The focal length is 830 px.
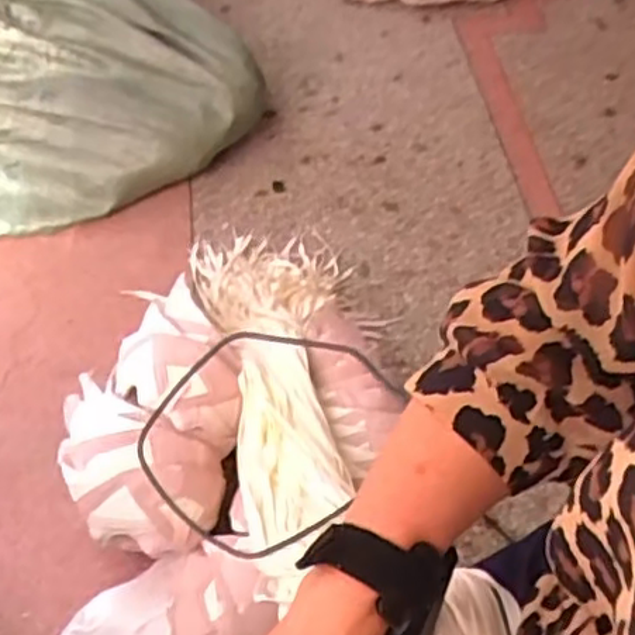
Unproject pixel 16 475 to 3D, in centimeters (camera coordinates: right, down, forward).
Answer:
(-36.0, 19.1, 101.7)

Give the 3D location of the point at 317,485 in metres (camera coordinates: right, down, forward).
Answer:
(0.001, 0.162, 0.792)

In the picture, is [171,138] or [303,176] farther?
[303,176]

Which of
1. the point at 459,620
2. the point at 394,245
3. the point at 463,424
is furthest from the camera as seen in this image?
the point at 394,245

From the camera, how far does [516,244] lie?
52.13 inches

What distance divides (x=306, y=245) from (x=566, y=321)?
3.212 feet

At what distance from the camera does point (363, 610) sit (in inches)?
13.01

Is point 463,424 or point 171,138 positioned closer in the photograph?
point 463,424

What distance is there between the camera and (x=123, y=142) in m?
1.27

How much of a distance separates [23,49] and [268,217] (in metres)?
0.45

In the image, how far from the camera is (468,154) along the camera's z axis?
147.3 centimetres

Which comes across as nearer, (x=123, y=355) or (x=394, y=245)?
(x=123, y=355)

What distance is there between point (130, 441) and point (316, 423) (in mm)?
193

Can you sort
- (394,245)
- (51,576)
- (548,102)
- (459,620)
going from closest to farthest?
1. (459,620)
2. (51,576)
3. (394,245)
4. (548,102)

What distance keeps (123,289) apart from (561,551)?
98.7cm

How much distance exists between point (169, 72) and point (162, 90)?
0.03 meters

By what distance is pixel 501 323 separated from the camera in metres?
0.36

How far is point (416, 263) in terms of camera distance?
1.28 m

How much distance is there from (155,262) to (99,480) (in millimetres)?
475

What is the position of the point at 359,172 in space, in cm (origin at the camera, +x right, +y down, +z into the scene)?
(7.5, -24.5, 143.3)

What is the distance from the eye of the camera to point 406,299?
1.23 meters

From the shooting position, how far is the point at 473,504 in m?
0.35

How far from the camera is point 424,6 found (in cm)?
176.9
